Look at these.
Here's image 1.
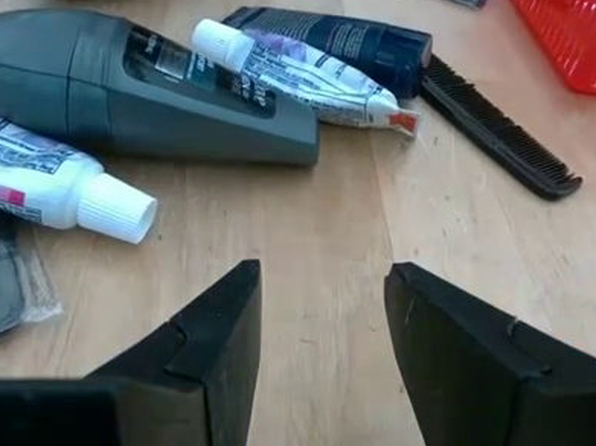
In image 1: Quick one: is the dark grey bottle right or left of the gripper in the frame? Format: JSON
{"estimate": "left"}

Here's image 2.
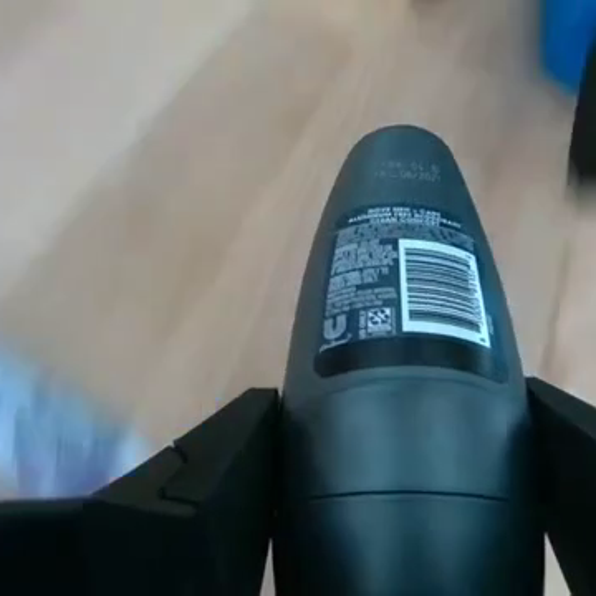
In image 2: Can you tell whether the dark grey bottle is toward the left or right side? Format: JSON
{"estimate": "right"}

